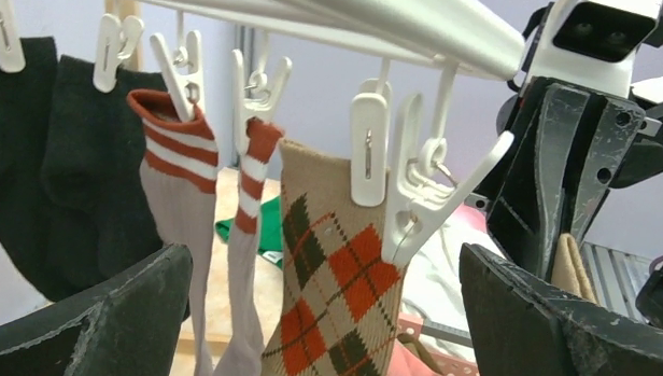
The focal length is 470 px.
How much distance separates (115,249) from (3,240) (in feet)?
0.284

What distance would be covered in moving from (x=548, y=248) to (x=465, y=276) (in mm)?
130

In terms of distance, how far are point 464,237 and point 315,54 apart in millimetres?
455

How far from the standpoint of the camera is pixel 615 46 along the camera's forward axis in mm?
265

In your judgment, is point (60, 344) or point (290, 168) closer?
point (60, 344)

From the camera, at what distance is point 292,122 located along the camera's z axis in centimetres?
99.8

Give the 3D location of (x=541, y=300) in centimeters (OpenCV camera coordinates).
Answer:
(4.4, 2.3, 9.6)

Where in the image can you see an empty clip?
[424,190]

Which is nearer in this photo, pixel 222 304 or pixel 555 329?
pixel 555 329

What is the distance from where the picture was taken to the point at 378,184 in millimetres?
205

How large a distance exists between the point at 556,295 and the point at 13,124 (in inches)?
13.83

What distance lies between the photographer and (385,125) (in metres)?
0.189

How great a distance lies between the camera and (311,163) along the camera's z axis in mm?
220

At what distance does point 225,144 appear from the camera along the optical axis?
39.45 inches

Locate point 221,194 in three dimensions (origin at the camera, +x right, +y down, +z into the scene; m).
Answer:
(-0.215, 0.013, 0.900)

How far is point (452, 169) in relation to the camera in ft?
3.038

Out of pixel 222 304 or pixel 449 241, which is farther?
pixel 449 241

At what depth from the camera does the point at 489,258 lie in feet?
0.418
